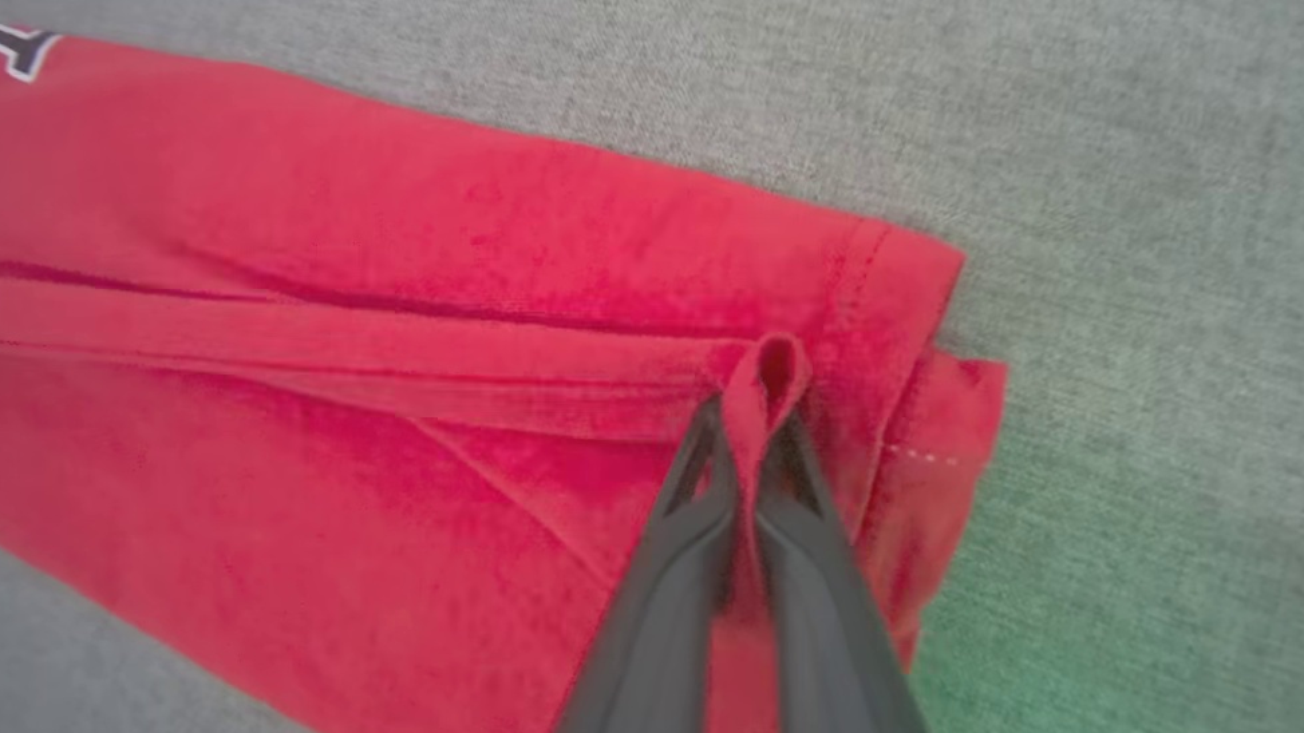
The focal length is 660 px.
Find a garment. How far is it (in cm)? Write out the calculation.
Location: (312, 331)
Edge pixels: (316, 729), (462, 122)
Size in the image = sqrt((462 - 316)^2 + (729 - 122)^2) = 624 px
True size: about 13.1 cm
Depth = focal length * true size / size in the image = 660 * 13.1 / 624 = 13.9 cm
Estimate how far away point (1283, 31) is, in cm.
11.3
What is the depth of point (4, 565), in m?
0.160
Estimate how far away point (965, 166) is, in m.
0.123
